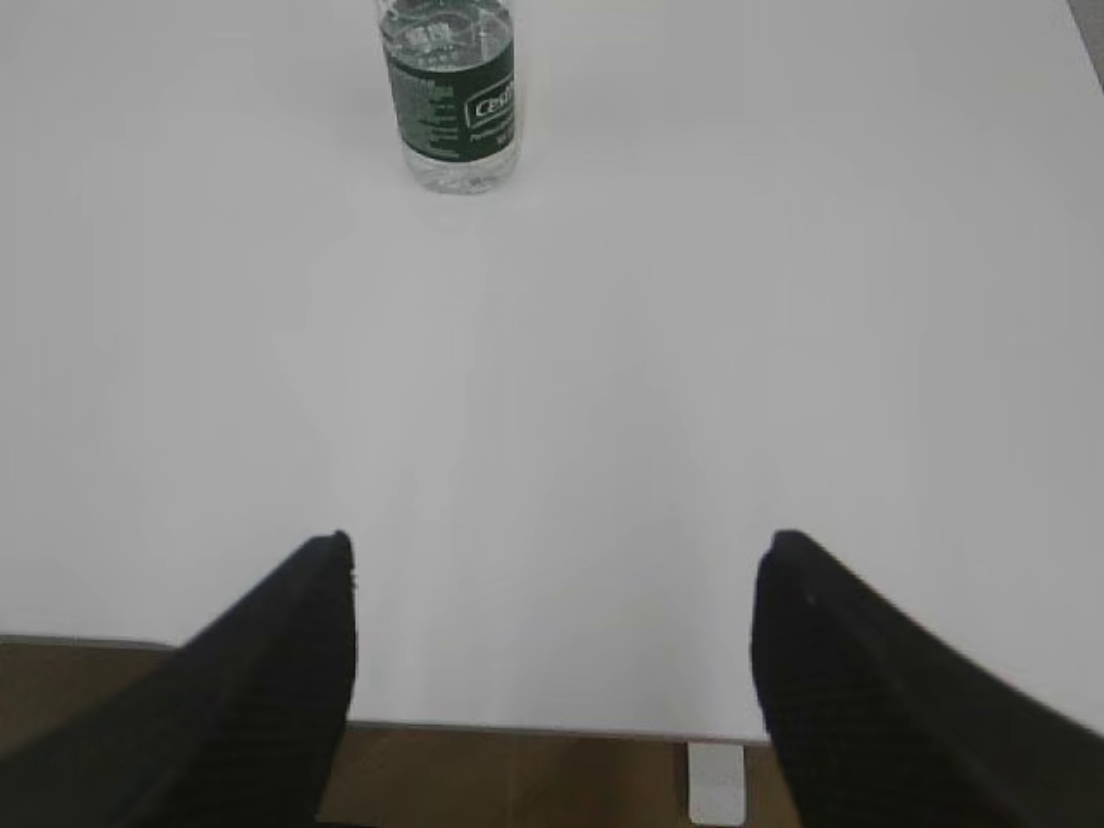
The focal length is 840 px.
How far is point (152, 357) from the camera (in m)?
0.38
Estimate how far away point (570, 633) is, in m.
0.32
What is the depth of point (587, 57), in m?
0.47
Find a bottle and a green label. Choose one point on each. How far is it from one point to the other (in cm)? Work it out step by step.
Bottle: pixel (445, 47), depth ≈ 35.3 cm
Green label: pixel (454, 112), depth ≈ 37.7 cm
Difference in the image plane ≈ 1.9 cm
Depth difference = 37.7 − 35.3 = 2.4 cm
Straight-line distance = √(difference in the image plane² + depth difference²) = √(1.9² + 2.4²) = 3.1 cm
